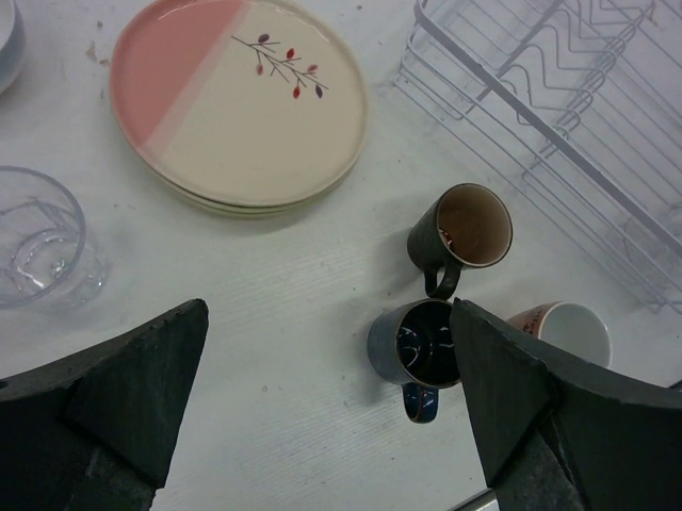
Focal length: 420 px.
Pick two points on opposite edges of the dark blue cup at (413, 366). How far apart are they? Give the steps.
Real size ≈ 8.5 cm
Endpoints: (406, 305), (421, 423)
Size in the image = sqrt((421 - 406)^2 + (423 - 305)^2) = 119 px
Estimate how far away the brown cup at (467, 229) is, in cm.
36.1
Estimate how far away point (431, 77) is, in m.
0.448
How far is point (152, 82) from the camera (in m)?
0.318
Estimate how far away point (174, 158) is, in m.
0.308
